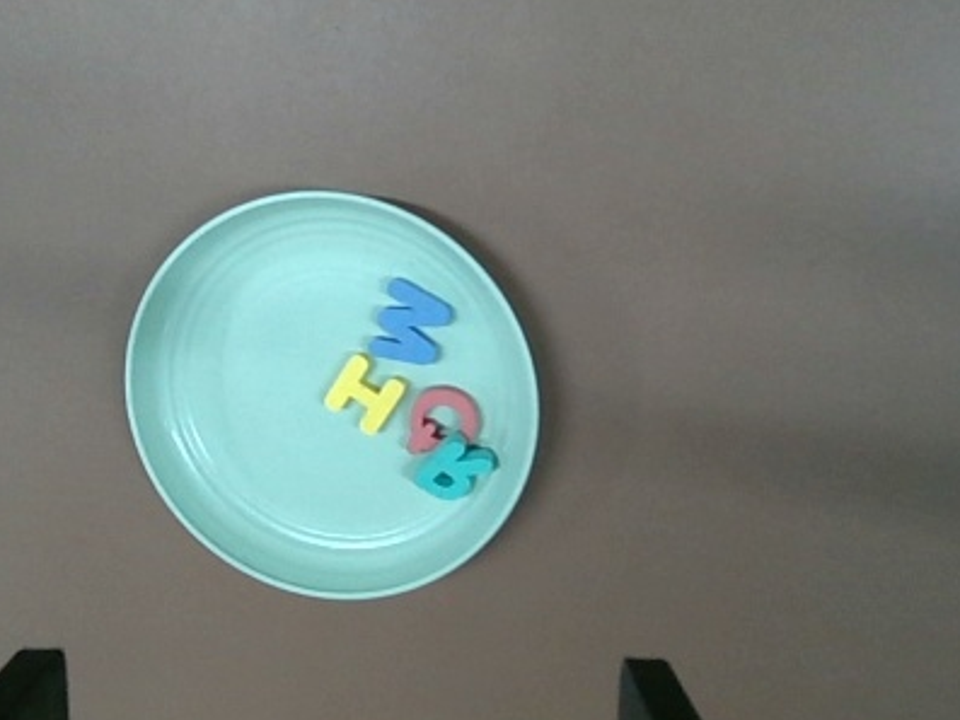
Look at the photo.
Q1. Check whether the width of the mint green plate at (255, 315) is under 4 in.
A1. Nope.

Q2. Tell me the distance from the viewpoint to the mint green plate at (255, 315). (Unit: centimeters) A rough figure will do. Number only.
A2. 46

